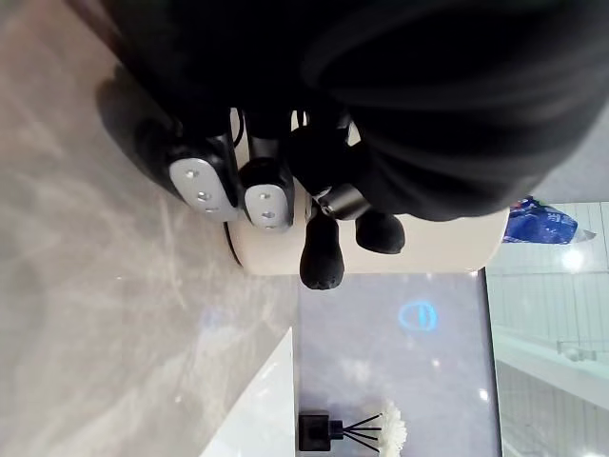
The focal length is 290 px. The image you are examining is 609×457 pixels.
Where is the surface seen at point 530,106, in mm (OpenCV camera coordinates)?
(31, -19, 41)

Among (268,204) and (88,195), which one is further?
(268,204)

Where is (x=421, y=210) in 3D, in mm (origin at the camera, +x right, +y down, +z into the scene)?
(24, -6, 65)

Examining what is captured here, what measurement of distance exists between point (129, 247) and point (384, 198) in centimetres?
6.8

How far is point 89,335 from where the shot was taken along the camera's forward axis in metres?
0.062

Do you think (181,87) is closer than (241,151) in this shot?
Yes

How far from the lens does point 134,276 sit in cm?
7.6

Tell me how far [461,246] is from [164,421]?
137 millimetres

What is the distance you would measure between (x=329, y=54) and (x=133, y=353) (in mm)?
84

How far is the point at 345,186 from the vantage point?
0.082 m

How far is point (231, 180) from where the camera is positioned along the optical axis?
9.0 centimetres

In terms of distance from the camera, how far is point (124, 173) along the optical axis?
72 mm

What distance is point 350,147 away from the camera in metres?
0.078

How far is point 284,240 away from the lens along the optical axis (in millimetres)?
144

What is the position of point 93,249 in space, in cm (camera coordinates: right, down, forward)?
(-4.9, 0.3, 6.3)

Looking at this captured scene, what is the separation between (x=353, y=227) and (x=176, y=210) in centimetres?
7.4

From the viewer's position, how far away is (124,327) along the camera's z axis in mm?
72

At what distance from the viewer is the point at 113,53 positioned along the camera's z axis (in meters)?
0.067

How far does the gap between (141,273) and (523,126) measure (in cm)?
9.2

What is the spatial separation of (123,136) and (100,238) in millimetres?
27

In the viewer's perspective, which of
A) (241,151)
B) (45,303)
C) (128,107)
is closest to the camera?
(45,303)

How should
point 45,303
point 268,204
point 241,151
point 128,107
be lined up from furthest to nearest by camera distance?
point 241,151, point 268,204, point 128,107, point 45,303
